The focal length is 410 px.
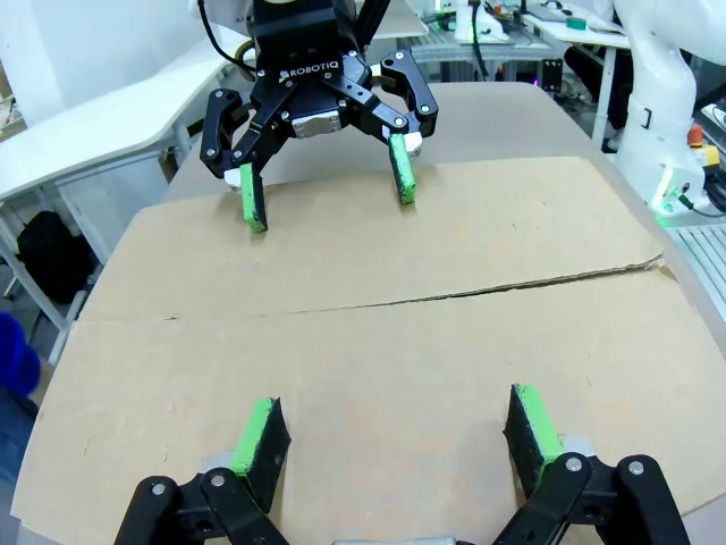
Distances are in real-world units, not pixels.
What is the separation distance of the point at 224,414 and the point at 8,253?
1.688m

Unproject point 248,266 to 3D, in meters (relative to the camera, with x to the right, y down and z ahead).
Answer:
(-0.062, -0.007, 0.220)

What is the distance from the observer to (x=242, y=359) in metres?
0.169

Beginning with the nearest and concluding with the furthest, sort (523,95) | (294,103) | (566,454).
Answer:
1. (566,454)
2. (294,103)
3. (523,95)

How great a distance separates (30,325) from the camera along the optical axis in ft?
5.292

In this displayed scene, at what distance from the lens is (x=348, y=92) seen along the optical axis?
0.244 m

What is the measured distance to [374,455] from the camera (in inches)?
5.23

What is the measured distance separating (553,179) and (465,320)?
0.459ft

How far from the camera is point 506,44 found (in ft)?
4.379

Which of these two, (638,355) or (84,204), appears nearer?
(638,355)

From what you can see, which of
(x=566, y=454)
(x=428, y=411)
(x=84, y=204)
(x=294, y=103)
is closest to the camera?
(x=566, y=454)

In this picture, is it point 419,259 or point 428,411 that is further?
point 419,259

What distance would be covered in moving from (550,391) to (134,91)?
1.295 m

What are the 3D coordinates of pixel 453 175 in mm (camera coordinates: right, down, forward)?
(61, -70, 269)

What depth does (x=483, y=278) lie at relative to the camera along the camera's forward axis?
186 mm

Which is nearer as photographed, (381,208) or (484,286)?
(484,286)

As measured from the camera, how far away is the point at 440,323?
17.1cm

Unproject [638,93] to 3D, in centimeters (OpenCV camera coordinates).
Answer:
(42.9, -28.8, 49.5)

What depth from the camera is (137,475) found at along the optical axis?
0.131 meters

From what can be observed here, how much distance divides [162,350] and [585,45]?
2100 mm

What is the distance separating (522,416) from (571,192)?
16.5 centimetres

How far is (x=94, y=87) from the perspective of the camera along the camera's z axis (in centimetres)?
140.4

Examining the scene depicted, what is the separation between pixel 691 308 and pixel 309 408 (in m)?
0.183
